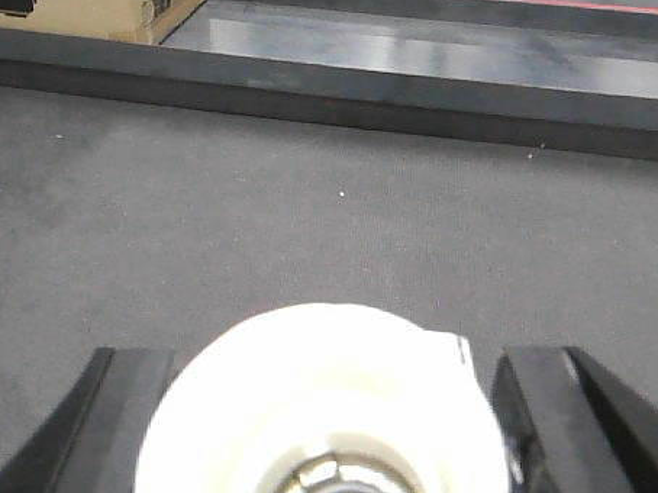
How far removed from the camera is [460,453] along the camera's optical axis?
0.092 metres

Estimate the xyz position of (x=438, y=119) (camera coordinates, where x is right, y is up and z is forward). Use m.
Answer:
(0.124, 0.144, 0.806)

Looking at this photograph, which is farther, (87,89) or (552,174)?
(87,89)

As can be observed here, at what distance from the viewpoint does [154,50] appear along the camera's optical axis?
0.798m

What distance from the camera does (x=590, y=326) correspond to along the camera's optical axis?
60.9 centimetres

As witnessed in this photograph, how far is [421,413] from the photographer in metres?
0.101

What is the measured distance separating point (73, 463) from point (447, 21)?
3.377 ft

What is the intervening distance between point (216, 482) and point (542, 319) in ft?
1.826

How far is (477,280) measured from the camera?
0.644 meters

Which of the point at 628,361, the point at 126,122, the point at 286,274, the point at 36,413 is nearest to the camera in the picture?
the point at 36,413

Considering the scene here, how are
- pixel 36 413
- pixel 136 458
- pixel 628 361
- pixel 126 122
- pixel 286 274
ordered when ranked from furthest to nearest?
pixel 126 122 → pixel 286 274 → pixel 628 361 → pixel 36 413 → pixel 136 458

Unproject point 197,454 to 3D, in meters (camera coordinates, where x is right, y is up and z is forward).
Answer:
(-0.016, -0.026, 0.091)

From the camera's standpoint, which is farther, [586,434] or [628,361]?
[628,361]

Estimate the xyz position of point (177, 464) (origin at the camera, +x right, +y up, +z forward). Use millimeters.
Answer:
(-18, -26, 87)

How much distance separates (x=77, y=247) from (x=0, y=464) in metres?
0.216

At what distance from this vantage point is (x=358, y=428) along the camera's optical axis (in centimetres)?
10.3

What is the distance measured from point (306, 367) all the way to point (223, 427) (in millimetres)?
16

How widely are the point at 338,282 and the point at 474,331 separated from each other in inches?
4.92

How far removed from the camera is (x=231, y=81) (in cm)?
81.1

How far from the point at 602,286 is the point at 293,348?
1.934 ft

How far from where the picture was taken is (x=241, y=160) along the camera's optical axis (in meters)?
0.760

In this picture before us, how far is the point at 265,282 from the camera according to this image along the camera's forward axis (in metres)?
0.636

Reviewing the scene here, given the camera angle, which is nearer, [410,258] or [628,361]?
[628,361]
